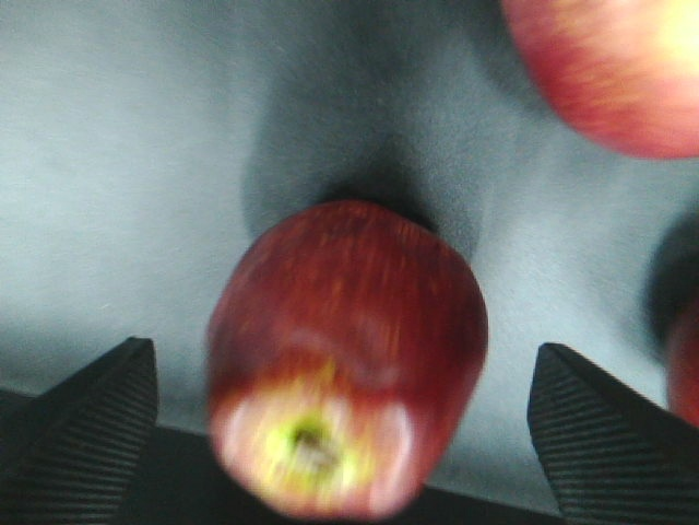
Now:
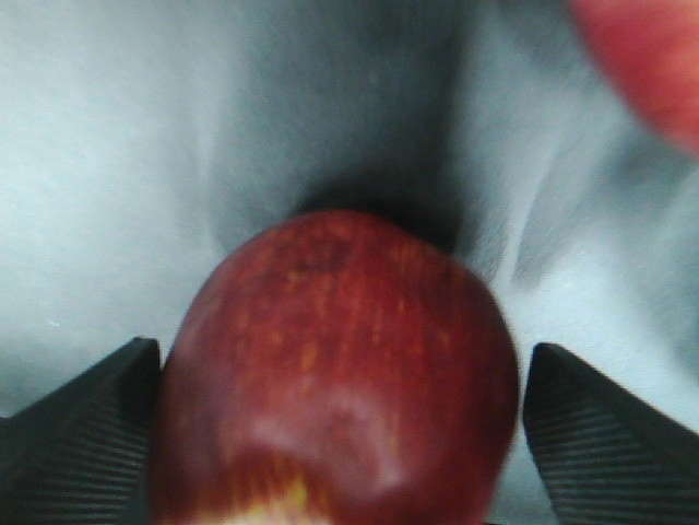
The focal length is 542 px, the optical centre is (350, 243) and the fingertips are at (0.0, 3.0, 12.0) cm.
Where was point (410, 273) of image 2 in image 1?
[409, 242]
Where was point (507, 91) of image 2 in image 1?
[480, 112]
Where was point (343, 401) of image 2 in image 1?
[361, 318]
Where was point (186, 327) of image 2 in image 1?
[239, 273]
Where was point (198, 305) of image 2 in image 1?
[248, 259]
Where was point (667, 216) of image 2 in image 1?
[603, 211]
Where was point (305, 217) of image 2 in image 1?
[328, 203]
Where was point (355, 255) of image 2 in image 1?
[370, 227]
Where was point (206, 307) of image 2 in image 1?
[257, 259]
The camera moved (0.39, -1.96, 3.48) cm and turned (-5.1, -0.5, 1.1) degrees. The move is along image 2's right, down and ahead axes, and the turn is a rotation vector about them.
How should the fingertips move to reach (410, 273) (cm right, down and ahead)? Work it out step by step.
Match in image 1: (409, 242)
Lens distortion: small
With the camera's turn undone = (409, 242) rotated by (5.1, 0.5, -1.1) degrees = (414, 192)
Parallax in y = 192 - 273 = -81 px
Pixels from centre = 192 - 243 = -51 px
Depth = (focal length * move down - pixels from centre * move ahead) / parallax = (542 * (-1.96) - (-51) * 3.48) / (-81) = (-1062.32 - (-177.48)) / (-81) = -884.84 / (-81) = 10.9 cm
Right of the camera = (x - centre x) * depth / focal length = (410 - 350) * 10.9 / 542 = 1.2 cm
Down from the camera = (y - centre y) * depth / focal length = (273 - 243) * 10.9 / 542 = 0.6 cm
Offset = (right, down, depth) - fingertips = (1.2, 0.6, 10.9) - (0.0, 3.0, 12.0) = (1.2, -2.4, -1.1) cm
Between the fingers? no
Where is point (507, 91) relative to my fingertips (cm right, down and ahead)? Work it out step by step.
Match in image 1: (480, 112)
Lens distortion: small
With the camera's turn undone = (480, 112) rotated by (5.1, 0.5, -1.1) degrees = (485, 57)
Parallax in y = 57 - 91 = -34 px
Pixels from centre = 57 - 243 = -186 px
Depth = (focal length * move down - pixels from centre * move ahead) / parallax = (542 * (-1.96) - (-186) * 3.48) / (-34) = (-1062.32 - (-647.28)) / (-34) = -415.04 / (-34) = 12.2 cm
Right of the camera = (x - centre x) * depth / focal length = (507 - 350) * 12.2 / 542 = 3.5 cm
Down from the camera = (y - centre y) * depth / focal length = (91 - 243) * 12.2 / 542 = -3.4 cm
Offset = (right, down, depth) - fingertips = (3.5, -3.4, 12.2) - (0.0, 3.0, 12.0) = (3.5, -6.4, 0.2) cm
Between the fingers? no
